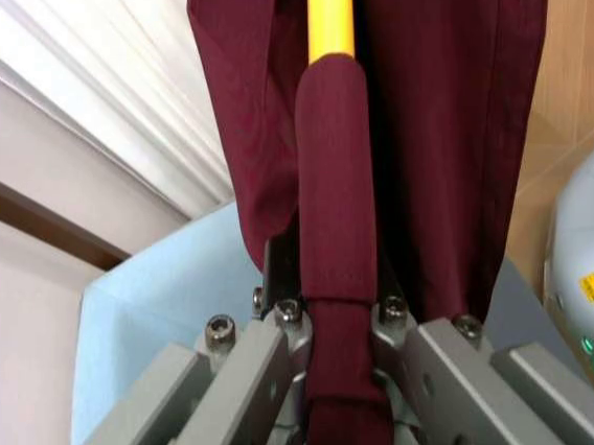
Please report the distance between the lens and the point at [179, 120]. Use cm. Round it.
112 centimetres.
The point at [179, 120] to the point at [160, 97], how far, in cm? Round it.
9 centimetres.
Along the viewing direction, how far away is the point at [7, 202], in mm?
555 millimetres.
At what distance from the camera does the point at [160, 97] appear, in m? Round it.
1.04 metres.
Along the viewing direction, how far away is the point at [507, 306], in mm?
612 millimetres.
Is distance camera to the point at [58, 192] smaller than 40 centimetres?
No.
